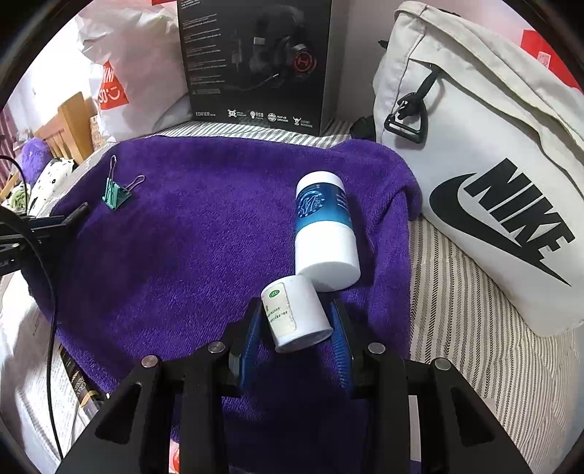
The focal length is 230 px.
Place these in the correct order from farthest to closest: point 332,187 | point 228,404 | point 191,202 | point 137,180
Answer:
point 137,180 > point 191,202 > point 332,187 > point 228,404

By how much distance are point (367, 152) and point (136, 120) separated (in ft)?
1.117

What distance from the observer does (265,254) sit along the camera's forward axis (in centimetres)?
14.8

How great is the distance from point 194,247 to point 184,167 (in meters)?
0.103

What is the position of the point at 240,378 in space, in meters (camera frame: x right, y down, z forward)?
(-0.019, 0.043, 0.064)

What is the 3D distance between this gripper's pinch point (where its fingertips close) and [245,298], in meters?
0.033

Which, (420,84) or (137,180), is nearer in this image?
(420,84)

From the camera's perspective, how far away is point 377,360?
0.223ft

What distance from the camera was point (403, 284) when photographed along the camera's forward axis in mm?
104

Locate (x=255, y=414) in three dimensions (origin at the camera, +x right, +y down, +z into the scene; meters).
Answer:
(-0.021, 0.086, 0.092)

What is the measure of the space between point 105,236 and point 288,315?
18.9cm

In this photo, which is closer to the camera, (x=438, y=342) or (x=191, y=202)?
(x=438, y=342)

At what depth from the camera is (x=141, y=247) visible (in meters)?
0.150

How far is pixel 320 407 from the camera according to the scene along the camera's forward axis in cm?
9.6

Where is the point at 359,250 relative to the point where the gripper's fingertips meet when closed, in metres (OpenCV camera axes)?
(0.041, -0.035, 0.018)

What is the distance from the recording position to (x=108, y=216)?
0.169 m

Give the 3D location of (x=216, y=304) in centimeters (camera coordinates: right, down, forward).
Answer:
(-4.9, 3.4, 12.7)

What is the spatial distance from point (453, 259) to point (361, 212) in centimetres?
9.2

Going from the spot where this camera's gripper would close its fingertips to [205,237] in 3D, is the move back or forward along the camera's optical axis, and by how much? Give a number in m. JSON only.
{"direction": "forward", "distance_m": 0.027}

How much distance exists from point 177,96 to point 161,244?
267 millimetres

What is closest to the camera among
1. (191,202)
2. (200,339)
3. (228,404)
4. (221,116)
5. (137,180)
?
(228,404)

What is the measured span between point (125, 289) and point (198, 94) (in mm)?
286

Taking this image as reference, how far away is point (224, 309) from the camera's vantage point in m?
0.125

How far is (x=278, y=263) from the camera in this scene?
0.474 ft

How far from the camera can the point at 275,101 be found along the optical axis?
23.6 cm

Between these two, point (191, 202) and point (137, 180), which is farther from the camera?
point (137, 180)

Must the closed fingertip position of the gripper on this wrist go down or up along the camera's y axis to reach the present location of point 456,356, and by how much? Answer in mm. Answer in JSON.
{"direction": "down", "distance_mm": 37}
